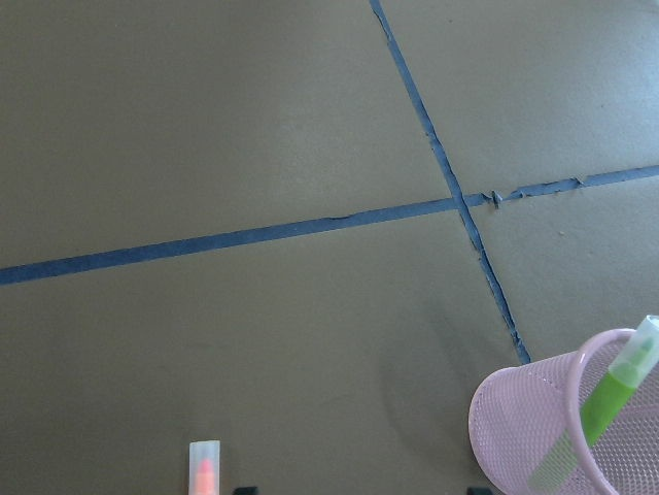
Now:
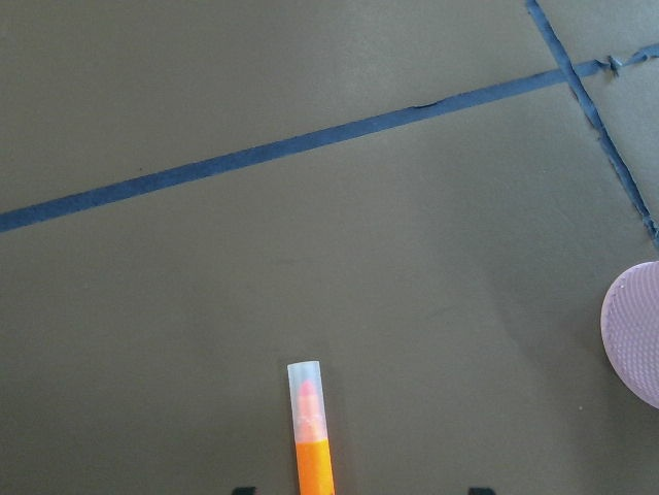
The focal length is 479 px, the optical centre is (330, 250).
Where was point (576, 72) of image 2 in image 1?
[465, 202]
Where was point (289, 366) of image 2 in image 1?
[192, 444]
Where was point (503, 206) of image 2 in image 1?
[396, 310]
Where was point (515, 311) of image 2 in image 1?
[398, 404]
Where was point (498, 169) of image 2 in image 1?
[395, 278]
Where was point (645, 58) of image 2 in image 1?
[521, 196]
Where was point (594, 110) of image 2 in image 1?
[477, 235]
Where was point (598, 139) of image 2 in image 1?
[479, 259]
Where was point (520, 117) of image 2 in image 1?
[417, 235]
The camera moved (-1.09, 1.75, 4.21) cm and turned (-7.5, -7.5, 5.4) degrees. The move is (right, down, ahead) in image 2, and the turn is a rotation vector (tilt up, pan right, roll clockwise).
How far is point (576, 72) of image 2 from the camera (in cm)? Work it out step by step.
In image 1: (465, 202)
Lens distortion: small
Without the rotation = (465, 202) rotated by (7.5, 7.5, -5.4) degrees = (531, 117)
Shift in x = 531 - 576 = -45 px
Pixels from centre = 531 - 330 = 201 px
Depth = (focal length * move right - pixels from centre * move ahead) / shift = (479 * (-1.09) - 201 * 4.21) / (-45) = (-522.11 - 846.21) / (-45) = -1368.32 / (-45) = 30.4 cm
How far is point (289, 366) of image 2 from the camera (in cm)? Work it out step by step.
In image 1: (192, 444)
Lens distortion: small
Without the rotation = (192, 444) rotated by (7.5, 7.5, -5.4) degrees = (277, 379)
Shift in y = 379 - 366 = 13 px
Pixels from centre = 379 - 250 = 129 px
Depth = (focal length * move down - pixels from centre * move ahead) / shift = (479 * 1.75 - 129 * 4.21) / 13 = (838.25 - 543.09) / 13 = 295.16 / 13 = 22.7 cm
